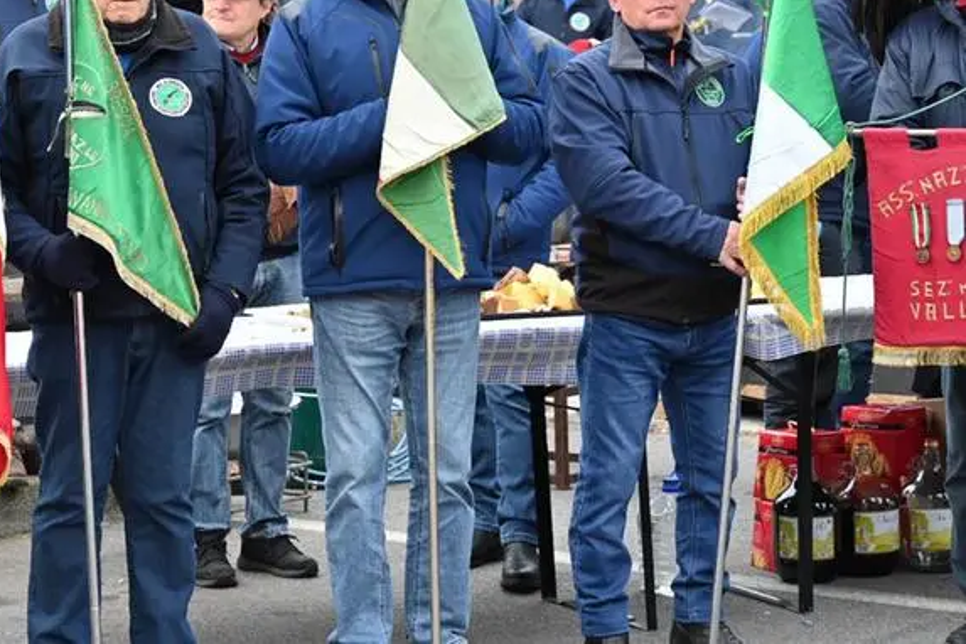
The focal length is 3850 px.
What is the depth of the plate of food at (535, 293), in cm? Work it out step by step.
Edges: (482, 295), (575, 290)
Real size ≈ 30.9 cm
Apparent size = √((575 - 482)² + (295 - 290)²) = 93 px
Distance from the camera = focal length · real size / apparent size = 3850 · 30.9 / 93 = 1279.2 cm
